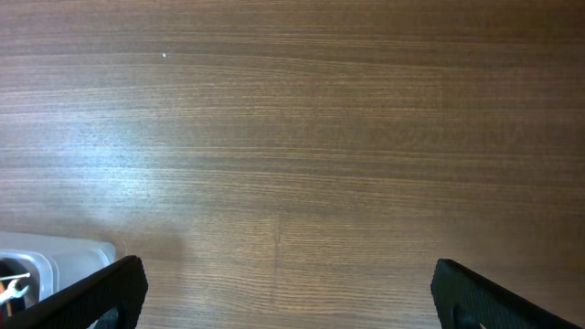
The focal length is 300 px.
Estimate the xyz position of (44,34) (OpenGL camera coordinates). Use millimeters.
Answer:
(-292, 154, -349)

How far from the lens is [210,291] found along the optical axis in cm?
31.4

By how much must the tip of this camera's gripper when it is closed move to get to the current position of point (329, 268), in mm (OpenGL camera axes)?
(41, -73, -209)

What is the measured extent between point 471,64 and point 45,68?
477 millimetres

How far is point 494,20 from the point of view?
0.994ft

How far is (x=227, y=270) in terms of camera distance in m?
0.314

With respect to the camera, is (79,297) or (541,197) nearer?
(79,297)

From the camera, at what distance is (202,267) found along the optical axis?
0.316m

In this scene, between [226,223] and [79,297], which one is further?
[226,223]

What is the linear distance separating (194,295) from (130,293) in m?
0.257

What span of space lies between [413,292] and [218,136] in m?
0.259

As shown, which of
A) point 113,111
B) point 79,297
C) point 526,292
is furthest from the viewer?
point 113,111

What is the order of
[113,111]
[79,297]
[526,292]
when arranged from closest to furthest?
1. [79,297]
2. [526,292]
3. [113,111]

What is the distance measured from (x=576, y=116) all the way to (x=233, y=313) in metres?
0.399

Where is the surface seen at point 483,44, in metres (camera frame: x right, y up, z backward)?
(0.200, 0.123, -0.302)

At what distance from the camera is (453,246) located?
29.4 centimetres

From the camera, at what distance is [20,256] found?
0.232 meters

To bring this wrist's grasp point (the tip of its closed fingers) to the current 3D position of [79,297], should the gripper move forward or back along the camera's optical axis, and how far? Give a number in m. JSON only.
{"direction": "back", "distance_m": 0.028}

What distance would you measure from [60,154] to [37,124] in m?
0.048

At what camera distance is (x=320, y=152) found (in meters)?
0.312

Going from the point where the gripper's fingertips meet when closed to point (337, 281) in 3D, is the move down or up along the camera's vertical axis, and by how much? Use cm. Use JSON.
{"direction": "down", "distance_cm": 8.5}

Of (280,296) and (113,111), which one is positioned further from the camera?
(113,111)

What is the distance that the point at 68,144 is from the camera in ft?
1.111

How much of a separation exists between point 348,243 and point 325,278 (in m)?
0.043

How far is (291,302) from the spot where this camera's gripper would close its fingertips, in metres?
0.237

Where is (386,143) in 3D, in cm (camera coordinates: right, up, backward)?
(9.9, 2.0, -30.6)

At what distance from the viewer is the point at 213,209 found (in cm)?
31.9
